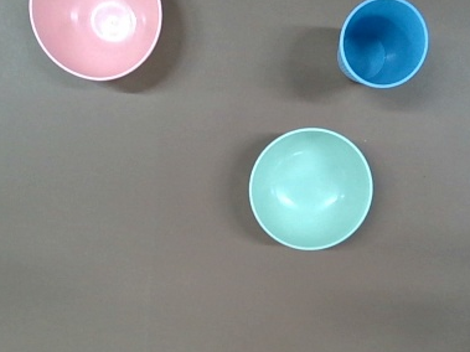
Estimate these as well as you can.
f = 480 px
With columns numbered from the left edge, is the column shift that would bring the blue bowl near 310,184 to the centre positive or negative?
Negative.
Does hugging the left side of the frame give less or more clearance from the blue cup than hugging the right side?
More.
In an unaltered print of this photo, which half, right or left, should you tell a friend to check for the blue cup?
Right.
